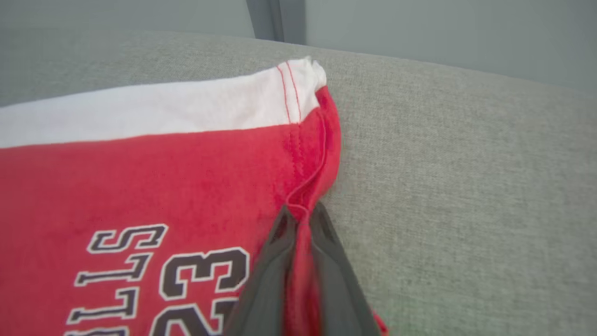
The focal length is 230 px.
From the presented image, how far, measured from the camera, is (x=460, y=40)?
36.5 cm

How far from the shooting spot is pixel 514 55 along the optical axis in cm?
35.7

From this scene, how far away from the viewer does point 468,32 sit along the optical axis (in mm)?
348

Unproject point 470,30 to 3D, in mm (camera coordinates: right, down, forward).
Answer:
(269, -244, 345)

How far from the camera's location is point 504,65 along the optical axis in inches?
14.88

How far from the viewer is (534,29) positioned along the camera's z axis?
12.31 inches

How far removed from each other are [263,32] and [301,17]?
0.310 feet

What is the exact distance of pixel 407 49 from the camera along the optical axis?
40.6cm

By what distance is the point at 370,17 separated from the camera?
37.2cm

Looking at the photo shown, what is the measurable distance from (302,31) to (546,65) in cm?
41.2

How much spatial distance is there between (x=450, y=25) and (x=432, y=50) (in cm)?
4.9

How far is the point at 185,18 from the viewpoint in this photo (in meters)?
0.47

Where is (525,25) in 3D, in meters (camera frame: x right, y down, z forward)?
(0.329, -0.234, 0.312)

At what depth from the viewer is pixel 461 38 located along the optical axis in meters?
0.36

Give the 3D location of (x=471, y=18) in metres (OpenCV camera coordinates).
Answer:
(0.257, -0.251, 0.328)

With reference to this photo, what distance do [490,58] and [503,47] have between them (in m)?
0.02
